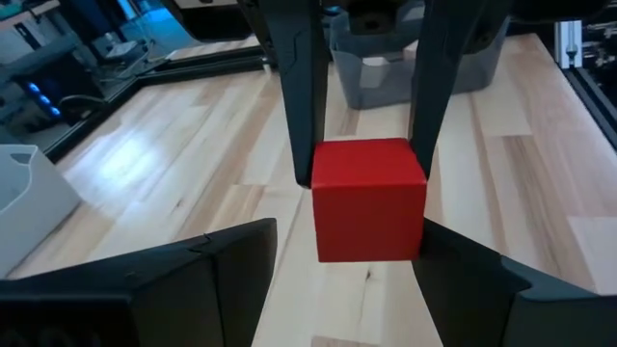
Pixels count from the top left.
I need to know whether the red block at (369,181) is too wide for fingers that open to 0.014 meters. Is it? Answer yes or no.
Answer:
Yes.
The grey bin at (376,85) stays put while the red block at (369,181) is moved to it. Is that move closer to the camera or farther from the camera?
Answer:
Farther.
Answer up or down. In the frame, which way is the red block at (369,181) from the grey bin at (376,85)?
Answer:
Down.
